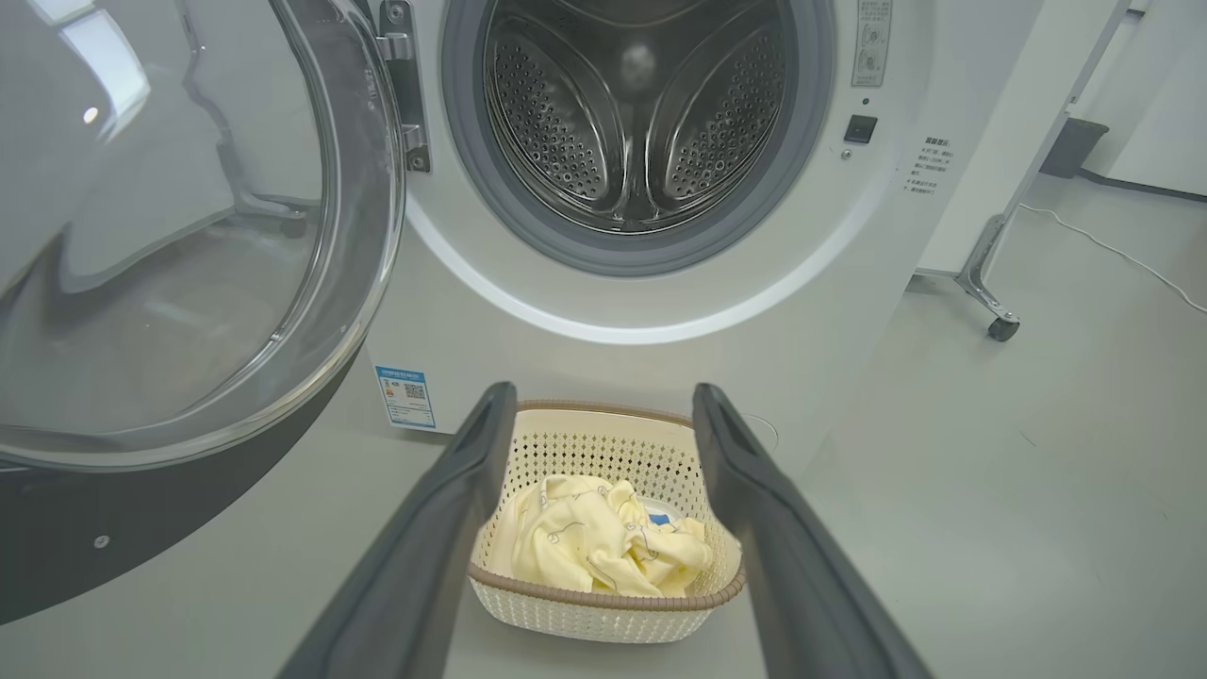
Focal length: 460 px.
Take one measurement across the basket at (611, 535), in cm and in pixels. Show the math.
True size ≈ 23.7 cm
Opposite edges: (598, 640), (628, 410)
Apparent size = √((628 - 598)² + (640 - 410)²) = 232 px
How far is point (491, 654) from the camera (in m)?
0.462
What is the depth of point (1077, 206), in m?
2.038
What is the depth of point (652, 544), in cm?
44.8
